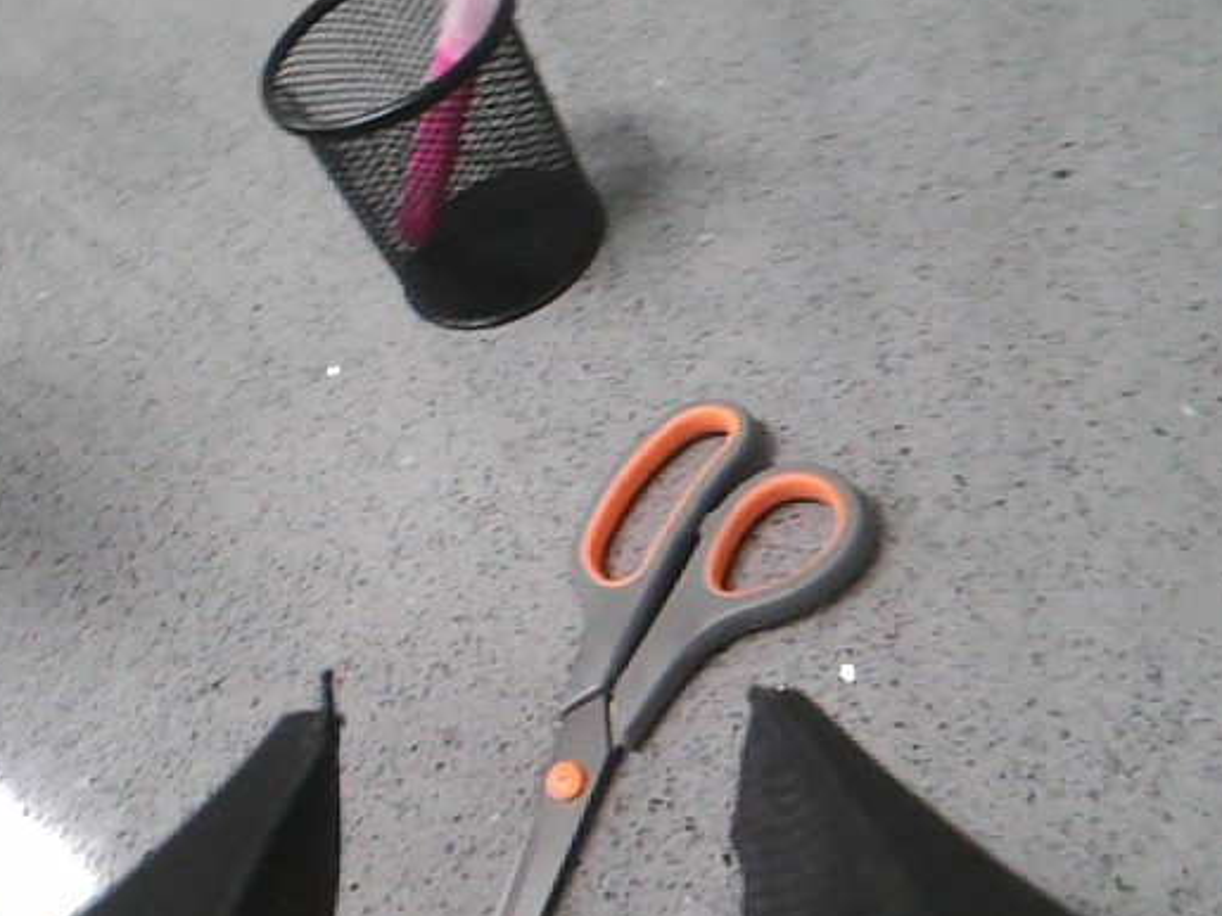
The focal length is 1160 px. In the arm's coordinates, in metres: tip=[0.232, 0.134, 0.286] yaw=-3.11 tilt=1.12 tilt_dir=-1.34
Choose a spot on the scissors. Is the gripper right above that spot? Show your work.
Scissors: pixel (658, 618)
Going straight down, the gripper lands: below the image
Gap right in the image ≈ -0.027 m
Gap up in the image ≈ 0.121 m
Image right, in the arm's axes = (cos(yaw), sin(yaw)) = (cos(-3.11), sin(-3.11)) = (-1.000, -0.032)
Image up, in the arm's axes = (-sin(yaw), cos(yaw)) = (0.032, -1.000)
Move = gap right · image right + gap up · image up = -0.027 · (-1.000, -0.032) + 0.121 · (0.032, -1.000) = (0.031, -0.120) m
New position = tip + move = (0.232, 0.134) + (0.031, -0.120) = (0.263, 0.014) m
Distance to move = √(0.031² + (-0.120)²) = 0.124 m
Lined up (within 0.02 m)? 0.124 ≥ 0.02, so no
